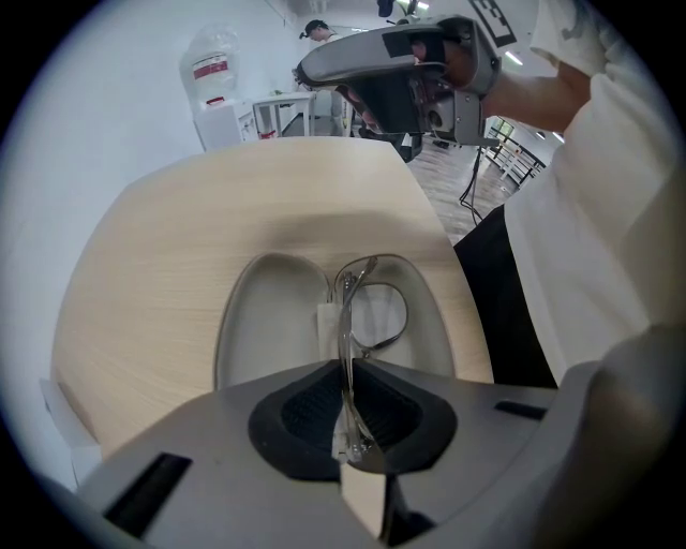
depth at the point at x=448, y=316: 15.9cm.
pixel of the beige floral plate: Not in the image.
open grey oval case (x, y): x=268, y=321
